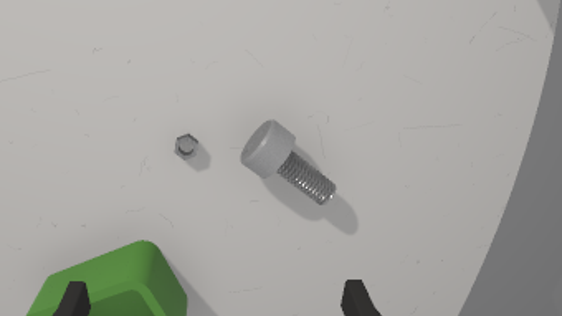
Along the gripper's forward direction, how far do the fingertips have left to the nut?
20.2 centimetres
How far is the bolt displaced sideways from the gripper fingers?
right 5.4 centimetres
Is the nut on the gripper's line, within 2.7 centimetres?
no
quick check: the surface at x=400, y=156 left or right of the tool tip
right
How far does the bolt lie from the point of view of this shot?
29.0 centimetres
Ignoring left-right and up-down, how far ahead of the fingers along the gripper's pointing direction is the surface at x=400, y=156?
20.6 centimetres
